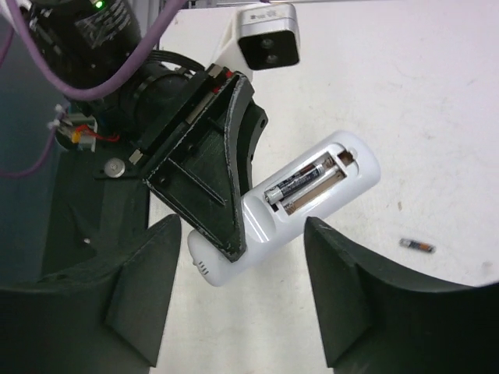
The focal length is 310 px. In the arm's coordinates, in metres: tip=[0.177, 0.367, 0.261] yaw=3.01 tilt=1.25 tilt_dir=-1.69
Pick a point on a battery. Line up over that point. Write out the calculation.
Battery: pixel (314, 171)
Going straight down, the gripper lands at: (244, 244)
Gap right in the picture ≈ 0.045 m
Gap up in the picture ≈ 0.046 m
Picture right, in the arm's axes = (cos(yaw), sin(yaw)) = (cos(3.01), sin(3.01)) = (-0.991, 0.131)
Picture up, in the arm's axes = (-sin(yaw), cos(yaw)) = (-0.131, -0.991)
Move = gap right * picture right + gap up * picture up = 0.045 * (-0.991, 0.131) + 0.046 * (-0.131, -0.991) = (-0.051, -0.040) m
Goal = tip + move = (0.177, 0.367) + (-0.051, -0.040) = (0.126, 0.327) m
Length of the move = sqrt((-0.051)^2 + (-0.040)^2) = 0.065 m
Lined up to begin with (within 0.02 m)? 0.065 >= 0.02, so no
